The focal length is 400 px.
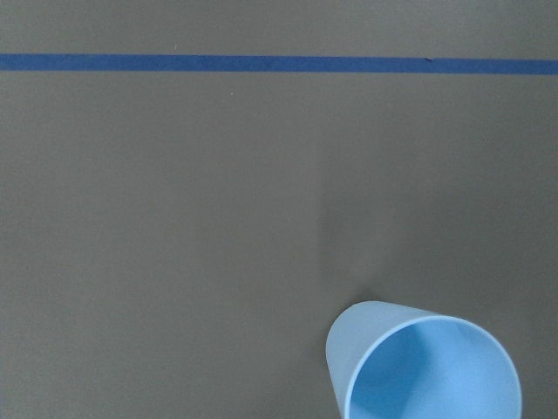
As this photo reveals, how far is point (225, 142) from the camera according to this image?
0.25 m

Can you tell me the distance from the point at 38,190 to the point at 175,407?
5.95 inches

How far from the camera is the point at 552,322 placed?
265mm

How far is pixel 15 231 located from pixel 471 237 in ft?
0.92

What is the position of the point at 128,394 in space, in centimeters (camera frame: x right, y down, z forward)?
(-8.9, 10.8, 23.8)

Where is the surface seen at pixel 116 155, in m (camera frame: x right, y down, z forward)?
(-0.097, -0.033, 0.242)

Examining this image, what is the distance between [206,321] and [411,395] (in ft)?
0.43

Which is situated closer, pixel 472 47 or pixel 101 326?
pixel 101 326

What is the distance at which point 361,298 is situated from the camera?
0.25 metres

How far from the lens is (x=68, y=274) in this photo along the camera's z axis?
23.7 cm

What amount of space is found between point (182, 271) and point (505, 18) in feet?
0.88

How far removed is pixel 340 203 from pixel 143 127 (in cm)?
12.9

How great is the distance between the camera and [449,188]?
0.858ft

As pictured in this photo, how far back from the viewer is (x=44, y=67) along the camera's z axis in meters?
0.24

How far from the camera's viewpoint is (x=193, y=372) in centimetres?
24.2

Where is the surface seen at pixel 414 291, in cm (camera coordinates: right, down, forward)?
(8.6, 5.1, 25.7)

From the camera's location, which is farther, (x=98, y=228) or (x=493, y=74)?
(x=493, y=74)

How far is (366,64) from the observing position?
0.847 feet

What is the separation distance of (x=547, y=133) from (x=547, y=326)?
0.13 metres

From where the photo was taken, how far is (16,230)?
235 millimetres

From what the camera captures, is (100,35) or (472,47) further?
(472,47)
